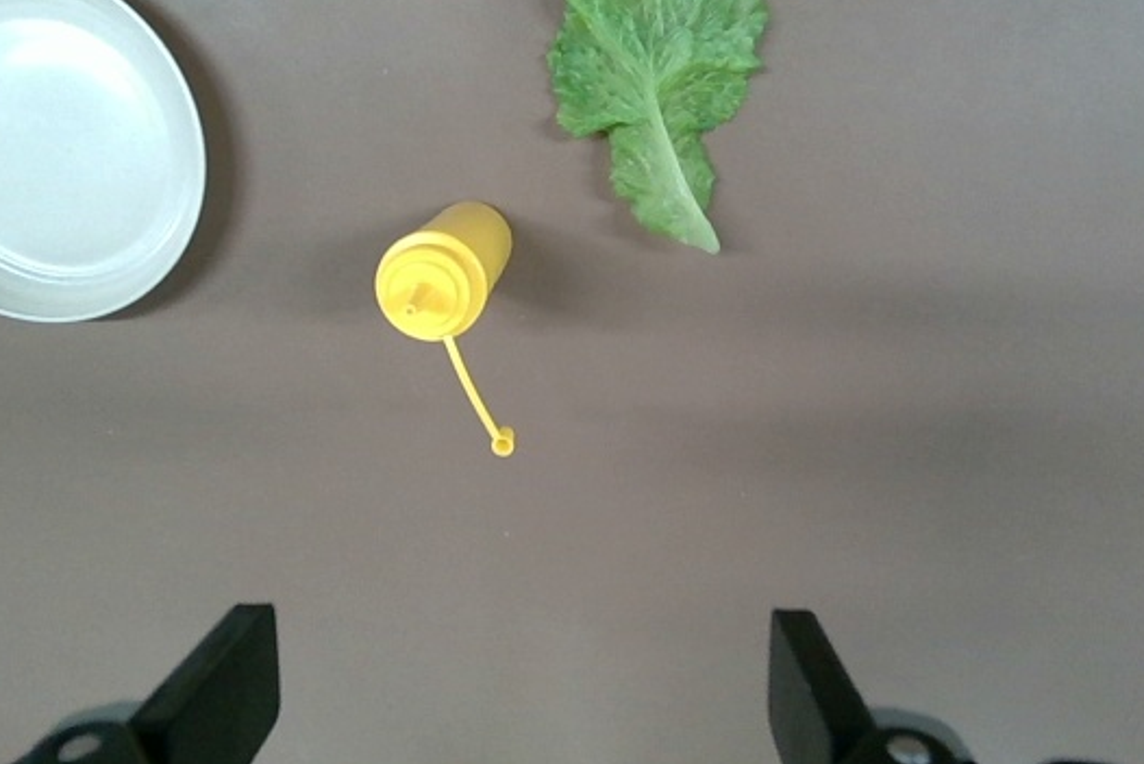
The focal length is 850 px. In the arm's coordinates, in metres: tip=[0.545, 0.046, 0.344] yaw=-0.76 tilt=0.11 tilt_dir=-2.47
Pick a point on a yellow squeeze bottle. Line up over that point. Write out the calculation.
Yellow squeeze bottle: at (442, 275)
Where the gripper would land: (571, 291)
Gap right in the image ≈ -0.049 m
Gap up in the image ≈ 0.036 m
Image right, in the arm's axes = (cos(yaw), sin(yaw)) = (cos(-0.76), sin(-0.76)) = (0.725, -0.689)
Image up, in the arm's axes = (-sin(yaw), cos(yaw)) = (0.689, 0.725)
Move = gap right × image right + gap up × image up = -0.049 × (0.725, -0.689) + 0.036 × (0.689, 0.725) = (-0.011, 0.060) m
Target = tip + move = (0.545, 0.046) + (-0.011, 0.060) = (0.534, 0.106) m
Distance to move = √((-0.011)² + 0.060²) = 0.061 m
Lined up before moving (within 0.02 m)? 0.061 ≥ 0.02, so no
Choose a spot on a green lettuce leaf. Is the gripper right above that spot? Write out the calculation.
Green lettuce leaf: at (653, 51)
Where the gripper would land: (571, 291)
Gap right in the image ≈ 0.046 m
Gap up in the image ≈ 0.135 m
Image right, in the arm's axes = (cos(yaw), sin(yaw)) = (cos(-0.76), sin(-0.76)) = (0.725, -0.689)
Image up, in the arm's axes = (-sin(yaw), cos(yaw)) = (0.689, 0.725)
Move = gap right × image right + gap up × image up = 0.046 × (0.725, -0.689) + 0.135 × (0.689, 0.725) = (0.126, 0.066) m
Target = tip + move = (0.545, 0.046) + (0.126, 0.066) = (0.671, 0.112) m
Distance to move = √(0.126² + 0.066²) = 0.142 m
Lined up (within 0.02 m)? 0.142 ≥ 0.02, so no
